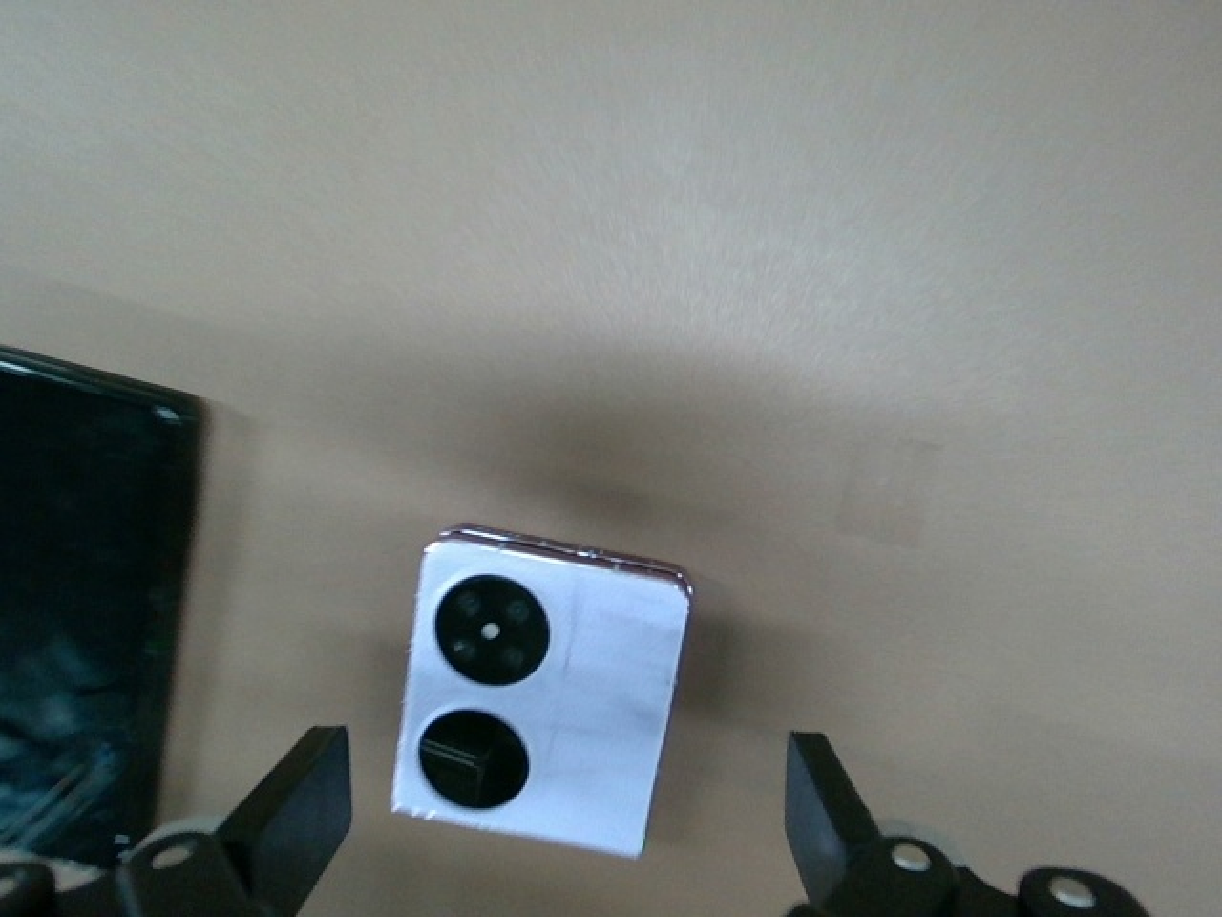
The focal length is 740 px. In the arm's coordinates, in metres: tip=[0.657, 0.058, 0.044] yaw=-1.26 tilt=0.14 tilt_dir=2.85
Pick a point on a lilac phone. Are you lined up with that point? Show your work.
Lilac phone: at (541, 696)
Spot straight below the gripper: (587, 676)
Offset right in the image ≈ -0.012 m
Offset up in the image ≈ -0.006 m
Image right, in the arm's axes = (cos(yaw), sin(yaw)) = (cos(-1.26), sin(-1.26)) = (0.306, -0.952)
Image up, in the arm's axes = (-sin(yaw), cos(yaw)) = (0.952, 0.306)
Move = offset right * image right + offset up * image up = -0.012 * (0.306, -0.952) + (-0.006) * (0.952, 0.306) = (-0.009, 0.010) m
Goal = tip + move = (0.657, 0.058) + (-0.009, 0.010) = (0.648, 0.068) m
Distance to move = sqrt((-0.009)^2 + 0.010^2) = 0.013 m
Lined up (within 0.02 m)? 0.013 < 0.02, so yes
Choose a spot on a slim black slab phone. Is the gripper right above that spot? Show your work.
Slim black slab phone: at (88, 631)
Spot straight below the gripper: (587, 676)
Offset right in the image ≈ -0.149 m
Offset up in the image ≈ 0.006 m
Image right, in the arm's axes = (cos(yaw), sin(yaw)) = (cos(-1.26), sin(-1.26)) = (0.306, -0.952)
Image up, in the arm's axes = (-sin(yaw), cos(yaw)) = (0.952, 0.306)
Move = offset right * image right + offset up * image up = -0.149 * (0.306, -0.952) + 0.006 * (0.952, 0.306) = (-0.040, 0.144) m
Goal = tip + move = (0.657, 0.058) + (-0.040, 0.144) = (0.617, 0.202) m
Distance to move = sqrt((-0.040)^2 + 0.144^2) = 0.149 m
Lined up (within 0.02 m)? 0.149 >= 0.02, so no
